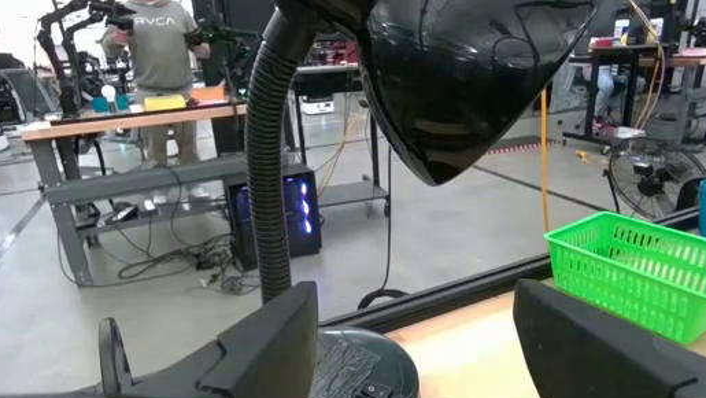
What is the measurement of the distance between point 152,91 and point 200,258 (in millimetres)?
965

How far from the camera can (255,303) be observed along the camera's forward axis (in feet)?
6.67

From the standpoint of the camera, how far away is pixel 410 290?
2.05 metres

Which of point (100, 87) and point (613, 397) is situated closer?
point (613, 397)

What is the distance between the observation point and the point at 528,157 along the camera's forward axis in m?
4.14

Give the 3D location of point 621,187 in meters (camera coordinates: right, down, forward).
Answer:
(1.515, -0.066, 2.434)

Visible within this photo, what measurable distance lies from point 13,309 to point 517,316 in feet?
8.72

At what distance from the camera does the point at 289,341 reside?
0.08 m

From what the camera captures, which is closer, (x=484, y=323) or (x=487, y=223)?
(x=484, y=323)

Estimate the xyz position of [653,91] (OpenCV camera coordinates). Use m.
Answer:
(2.570, -0.922, 3.709)

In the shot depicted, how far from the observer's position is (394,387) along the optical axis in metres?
0.29

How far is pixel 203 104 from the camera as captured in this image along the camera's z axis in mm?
2447

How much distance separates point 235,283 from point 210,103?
1.00m

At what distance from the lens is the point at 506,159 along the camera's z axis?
4.08 meters

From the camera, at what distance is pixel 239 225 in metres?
2.35

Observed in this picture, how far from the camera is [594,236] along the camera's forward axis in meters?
0.47

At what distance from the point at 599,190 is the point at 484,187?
81.8 centimetres

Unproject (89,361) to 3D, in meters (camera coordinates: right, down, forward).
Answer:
(-1.012, 0.626, 1.711)

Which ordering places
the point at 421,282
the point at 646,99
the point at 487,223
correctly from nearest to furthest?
the point at 421,282 < the point at 487,223 < the point at 646,99

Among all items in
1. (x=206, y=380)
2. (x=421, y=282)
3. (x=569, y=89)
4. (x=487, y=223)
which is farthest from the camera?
(x=569, y=89)

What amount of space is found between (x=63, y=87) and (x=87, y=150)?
0.58 meters

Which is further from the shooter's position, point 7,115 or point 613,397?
point 7,115

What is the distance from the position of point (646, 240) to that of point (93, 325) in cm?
214.6
